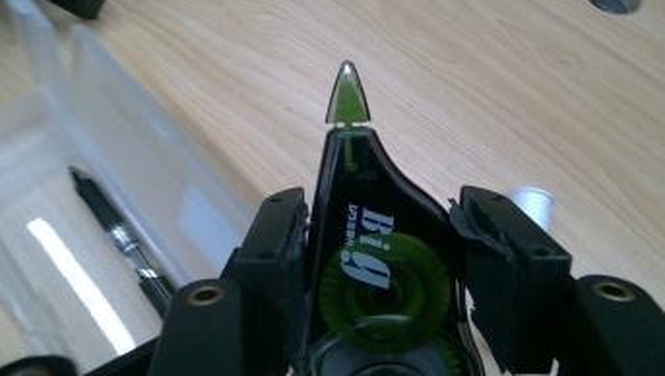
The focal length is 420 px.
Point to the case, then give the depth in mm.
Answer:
[24, 140], 280 mm

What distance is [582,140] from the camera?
11.29 inches

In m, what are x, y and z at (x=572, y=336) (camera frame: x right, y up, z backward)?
(0.038, -0.024, -0.065)

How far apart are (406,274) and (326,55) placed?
10.18 inches

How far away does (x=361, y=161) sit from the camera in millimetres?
90

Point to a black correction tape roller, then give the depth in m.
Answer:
(353,177), 0.090 m

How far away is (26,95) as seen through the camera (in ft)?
0.971

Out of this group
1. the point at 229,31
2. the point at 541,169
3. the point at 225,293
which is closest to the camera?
the point at 225,293

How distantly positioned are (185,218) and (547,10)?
325 millimetres

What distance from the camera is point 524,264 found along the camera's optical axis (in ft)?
0.229

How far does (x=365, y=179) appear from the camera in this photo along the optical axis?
90 mm

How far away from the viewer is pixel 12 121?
0.940 ft

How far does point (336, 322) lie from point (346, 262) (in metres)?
0.013

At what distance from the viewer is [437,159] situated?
0.279 m

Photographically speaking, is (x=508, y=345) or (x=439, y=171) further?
(x=439, y=171)

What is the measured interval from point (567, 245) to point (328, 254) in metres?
0.220

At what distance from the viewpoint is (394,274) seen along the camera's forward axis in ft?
0.286

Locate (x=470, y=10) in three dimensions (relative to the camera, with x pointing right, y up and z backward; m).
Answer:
(0.113, 0.145, -0.339)

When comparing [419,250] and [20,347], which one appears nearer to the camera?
[419,250]
